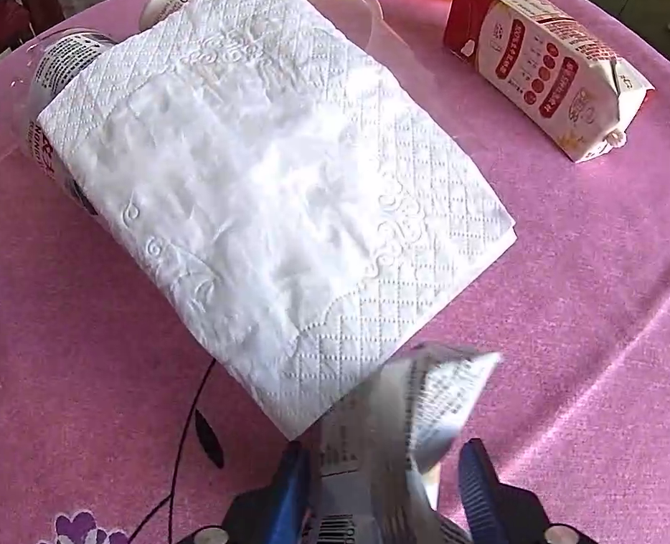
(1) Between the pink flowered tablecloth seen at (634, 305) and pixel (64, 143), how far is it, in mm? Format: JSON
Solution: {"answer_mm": 218}
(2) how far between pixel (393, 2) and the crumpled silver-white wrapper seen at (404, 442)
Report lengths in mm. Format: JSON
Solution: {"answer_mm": 286}
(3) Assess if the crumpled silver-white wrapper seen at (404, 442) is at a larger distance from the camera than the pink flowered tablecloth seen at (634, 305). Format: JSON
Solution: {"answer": false}
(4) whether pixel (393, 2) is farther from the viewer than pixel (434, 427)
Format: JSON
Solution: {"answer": true}
